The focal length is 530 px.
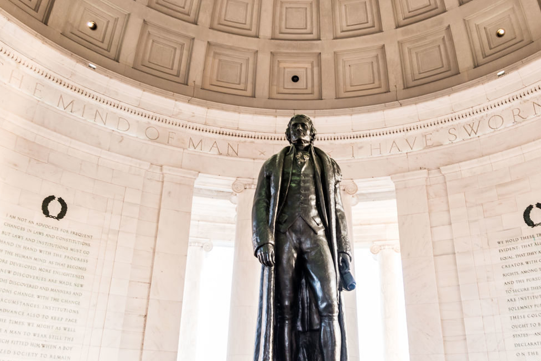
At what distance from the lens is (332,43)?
15.7m

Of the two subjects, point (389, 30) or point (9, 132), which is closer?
point (9, 132)

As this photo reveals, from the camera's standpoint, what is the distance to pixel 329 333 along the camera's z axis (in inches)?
210

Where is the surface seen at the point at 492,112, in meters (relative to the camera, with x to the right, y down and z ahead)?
(5.56, -1.71, 12.94)

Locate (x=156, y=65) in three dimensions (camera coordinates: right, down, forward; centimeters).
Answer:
(-322, -327, 1502)

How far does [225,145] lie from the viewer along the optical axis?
14358mm

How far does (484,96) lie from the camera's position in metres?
13.1

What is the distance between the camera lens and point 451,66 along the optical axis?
14.5 metres

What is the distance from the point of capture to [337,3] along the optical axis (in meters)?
15.8

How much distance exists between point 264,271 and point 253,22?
460 inches

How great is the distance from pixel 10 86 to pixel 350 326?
9.39m

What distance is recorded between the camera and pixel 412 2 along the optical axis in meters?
15.1

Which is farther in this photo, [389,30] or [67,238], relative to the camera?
[389,30]

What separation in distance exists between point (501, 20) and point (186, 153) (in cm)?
916

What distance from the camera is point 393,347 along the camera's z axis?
17671 millimetres

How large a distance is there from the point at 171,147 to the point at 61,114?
2761mm

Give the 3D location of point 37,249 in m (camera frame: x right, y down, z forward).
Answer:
(-4.89, 1.44, 11.37)

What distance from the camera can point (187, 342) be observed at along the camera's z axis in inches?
684

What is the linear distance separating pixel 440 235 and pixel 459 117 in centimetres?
312

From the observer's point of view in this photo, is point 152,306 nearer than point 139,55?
Yes

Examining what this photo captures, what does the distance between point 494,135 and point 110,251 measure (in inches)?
378
